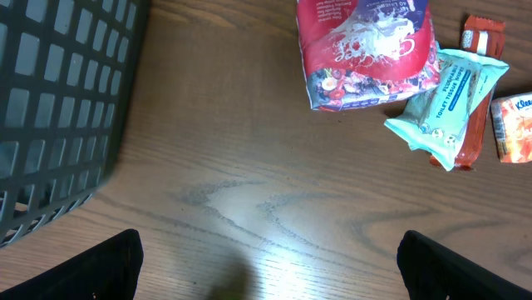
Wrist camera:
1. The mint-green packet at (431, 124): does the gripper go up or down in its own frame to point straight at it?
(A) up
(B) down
B
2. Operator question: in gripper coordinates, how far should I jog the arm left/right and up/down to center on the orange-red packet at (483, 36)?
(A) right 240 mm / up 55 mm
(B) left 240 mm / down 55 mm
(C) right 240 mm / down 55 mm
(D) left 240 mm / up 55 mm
A
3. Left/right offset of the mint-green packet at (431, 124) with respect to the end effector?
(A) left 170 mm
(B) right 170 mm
B
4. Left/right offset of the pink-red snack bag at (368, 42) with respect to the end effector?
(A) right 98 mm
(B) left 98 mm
A
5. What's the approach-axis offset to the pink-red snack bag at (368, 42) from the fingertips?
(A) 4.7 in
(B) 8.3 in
B
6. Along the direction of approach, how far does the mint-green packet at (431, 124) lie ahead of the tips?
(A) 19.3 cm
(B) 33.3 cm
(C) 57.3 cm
A
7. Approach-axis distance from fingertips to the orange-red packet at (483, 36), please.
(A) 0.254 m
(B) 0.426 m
A
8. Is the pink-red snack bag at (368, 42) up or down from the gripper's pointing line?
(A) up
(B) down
A
